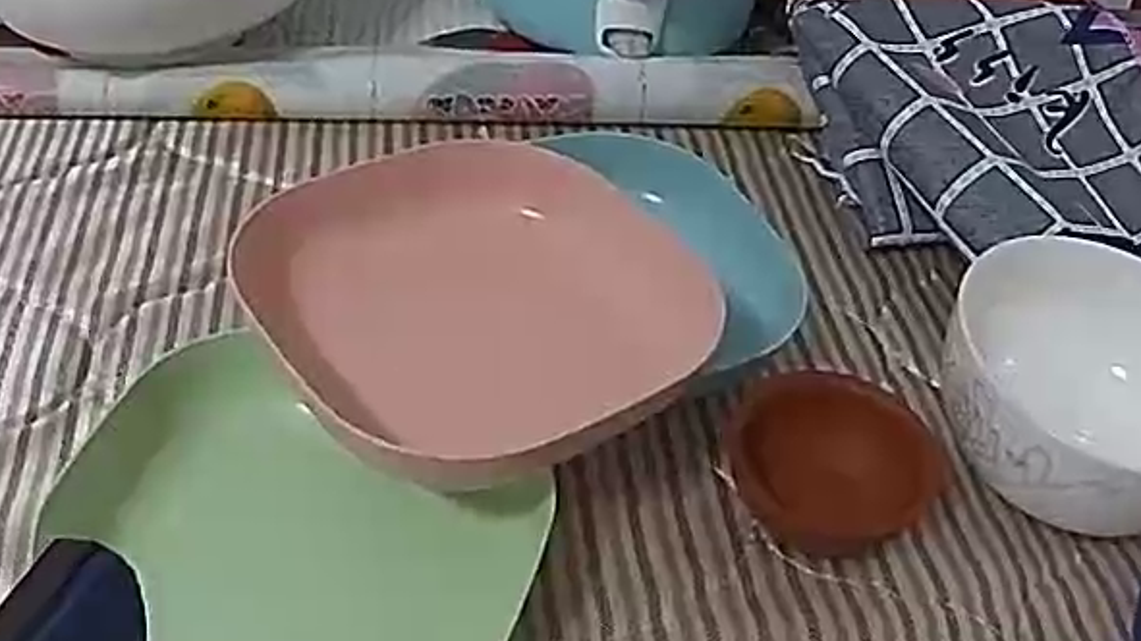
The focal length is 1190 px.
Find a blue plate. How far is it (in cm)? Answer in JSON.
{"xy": [688, 190], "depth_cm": 49.2}
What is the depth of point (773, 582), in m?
0.366
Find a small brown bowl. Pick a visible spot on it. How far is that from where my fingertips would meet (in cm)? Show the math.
Where the fingertips would meet: at (639, 520), depth ≈ 13.1 cm
Small brown bowl: at (829, 460), depth ≈ 39.8 cm
Forward = object depth - fingertip depth = 39.8 - 13.1 = 26.7 cm
Right of the fingertips ≈ 6.5 cm
Down from the fingertips ≈ 5.1 cm
Total distance = √(forward² + right² + down²) = √(26.7² + 6.5² + 5.1²) = 27.9 cm
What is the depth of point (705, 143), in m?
0.560
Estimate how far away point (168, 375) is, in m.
0.364
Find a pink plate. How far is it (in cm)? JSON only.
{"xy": [473, 313], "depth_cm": 39.5}
